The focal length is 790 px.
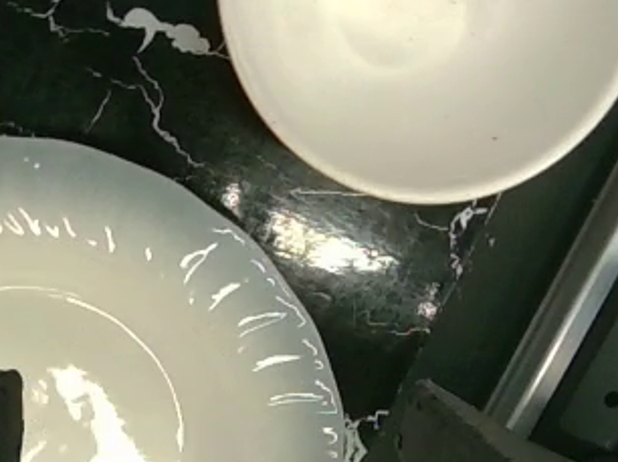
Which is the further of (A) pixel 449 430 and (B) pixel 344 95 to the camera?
(B) pixel 344 95

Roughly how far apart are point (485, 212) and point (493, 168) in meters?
0.056

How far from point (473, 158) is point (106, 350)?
5.21 inches

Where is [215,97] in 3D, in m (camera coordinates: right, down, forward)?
(-0.032, -0.044, 0.267)

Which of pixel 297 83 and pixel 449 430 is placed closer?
pixel 449 430

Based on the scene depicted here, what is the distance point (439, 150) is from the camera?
0.795 feet

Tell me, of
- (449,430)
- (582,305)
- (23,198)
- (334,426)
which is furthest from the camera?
(582,305)

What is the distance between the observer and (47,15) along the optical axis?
0.254m

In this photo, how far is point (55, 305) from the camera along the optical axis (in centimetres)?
25.4

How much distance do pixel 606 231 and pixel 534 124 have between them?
0.078 m

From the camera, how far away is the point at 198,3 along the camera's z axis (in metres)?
0.262

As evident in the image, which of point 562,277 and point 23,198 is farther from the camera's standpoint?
point 562,277

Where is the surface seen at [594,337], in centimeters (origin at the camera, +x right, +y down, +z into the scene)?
(10.3, 3.9, 29.7)

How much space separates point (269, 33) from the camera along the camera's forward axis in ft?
0.733

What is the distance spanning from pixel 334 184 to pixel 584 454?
0.443ft

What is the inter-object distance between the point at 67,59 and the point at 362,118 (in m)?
0.098

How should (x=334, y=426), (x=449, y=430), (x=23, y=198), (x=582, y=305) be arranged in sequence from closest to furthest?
(x=449, y=430)
(x=23, y=198)
(x=334, y=426)
(x=582, y=305)

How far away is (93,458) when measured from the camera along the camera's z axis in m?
0.265

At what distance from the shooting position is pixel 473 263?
0.292 metres

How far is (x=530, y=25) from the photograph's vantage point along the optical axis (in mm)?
254

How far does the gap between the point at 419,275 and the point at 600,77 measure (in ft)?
0.295

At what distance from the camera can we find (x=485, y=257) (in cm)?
29.3

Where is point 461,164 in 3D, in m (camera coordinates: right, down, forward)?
(0.043, -0.019, 0.237)
